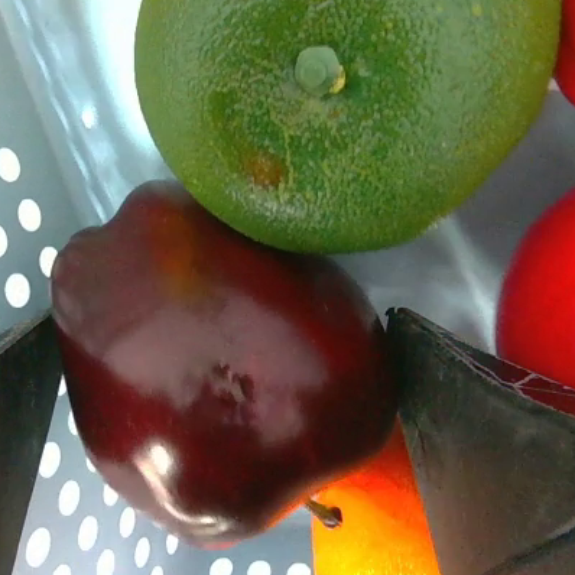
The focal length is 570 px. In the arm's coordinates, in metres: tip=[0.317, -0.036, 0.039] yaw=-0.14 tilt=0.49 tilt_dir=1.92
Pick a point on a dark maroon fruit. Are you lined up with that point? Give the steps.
Dark maroon fruit: pixel (223, 396)
Spot straight below the gripper: (222, 315)
Gap right in the picture ≈ 0.010 m
Gap up in the picture ≈ 0.012 m, ignoring height (the point only appears below the landing spot because of the viewpoint)
Picture right, in the arm's axes = (cos(yaw), sin(yaw)) = (cos(-0.14), sin(-0.14)) = (0.990, -0.140)
Picture up, in the arm's axes = (-sin(yaw), cos(yaw)) = (0.140, 0.990)
Move = gap right * picture right + gap up * picture up = 0.010 * (0.990, -0.140) + 0.012 * (0.140, 0.990) = (0.012, 0.010) m
Target = tip + move = (0.317, -0.036) + (0.012, 0.010) = (0.329, -0.026) m
Distance to move = sqrt(0.012^2 + 0.010^2) = 0.016 m
Lined up (within 0.02 m)? 0.016 < 0.02, so yes
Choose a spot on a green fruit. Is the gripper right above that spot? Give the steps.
Green fruit: pixel (346, 64)
Spot straight below the gripper: (222, 315)
Gap right in the picture ≈ 0.027 m
Gap up in the picture ≈ 0.068 m
Picture right, in the arm's axes = (cos(yaw), sin(yaw)) = (cos(-0.14), sin(-0.14)) = (0.990, -0.140)
Picture up, in the arm's axes = (-sin(yaw), cos(yaw)) = (0.140, 0.990)
Move = gap right * picture right + gap up * picture up = 0.027 * (0.990, -0.140) + 0.068 * (0.140, 0.990) = (0.036, 0.064) m
Target = tip + move = (0.317, -0.036) + (0.036, 0.064) = (0.353, 0.028) m
Distance to move = sqrt(0.036^2 + 0.064^2) = 0.073 m
Lined up (within 0.02 m)? 0.073 >= 0.02, so no
